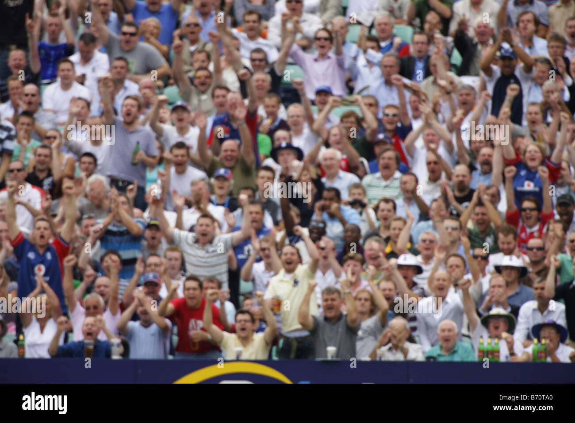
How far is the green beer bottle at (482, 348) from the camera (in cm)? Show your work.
Edges: (481, 336), (481, 361)
Actual size ≈ 25.4 cm
Apparent size = 361 - 336 = 25 px
Focal length ≈ 1180 px
Depth = focal length * actual size / apparent size = 1180 * 25.4 / 25 = 1198.9 cm
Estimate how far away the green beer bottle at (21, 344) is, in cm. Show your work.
Edges: (19, 334), (22, 357)
Actual size ≈ 25.6 cm
Apparent size = sqrt((22 - 19)^2 + (357 - 334)^2) = 23 px
Depth = focal length * actual size / apparent size = 1180 * 25.6 / 23 = 1313.4 cm
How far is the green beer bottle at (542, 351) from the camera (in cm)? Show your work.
Edges: (542, 338), (542, 362)
Actual size ≈ 23.6 cm
Apparent size = 362 - 338 = 24 px
Depth = focal length * actual size / apparent size = 1180 * 23.6 / 24 = 1160.3 cm
